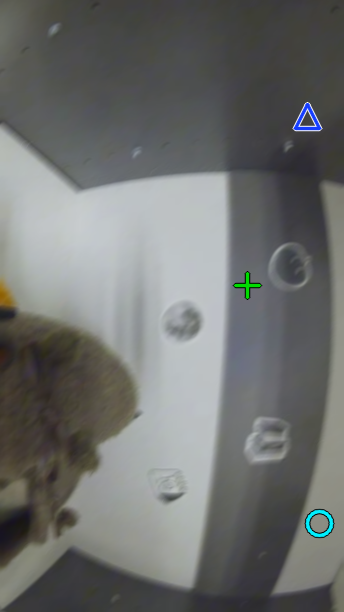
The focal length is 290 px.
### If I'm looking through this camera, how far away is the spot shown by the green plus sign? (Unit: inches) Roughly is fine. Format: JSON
{"value_in": 9}

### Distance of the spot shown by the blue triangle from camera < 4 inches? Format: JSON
{"value": false}

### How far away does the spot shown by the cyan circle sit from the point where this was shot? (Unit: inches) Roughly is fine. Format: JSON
{"value_in": 7}

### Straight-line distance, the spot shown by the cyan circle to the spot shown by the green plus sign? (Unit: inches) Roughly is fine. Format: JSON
{"value_in": 10}

